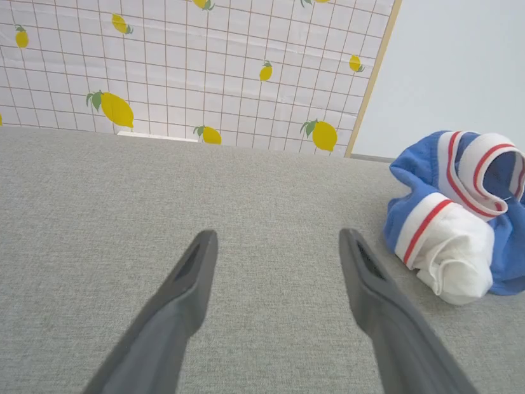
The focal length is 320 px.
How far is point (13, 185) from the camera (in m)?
0.271
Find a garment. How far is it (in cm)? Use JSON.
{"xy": [465, 236], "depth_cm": 20.2}
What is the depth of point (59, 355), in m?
0.162
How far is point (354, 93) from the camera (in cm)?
83.2
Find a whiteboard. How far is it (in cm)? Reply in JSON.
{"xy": [518, 68], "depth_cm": 88.3}
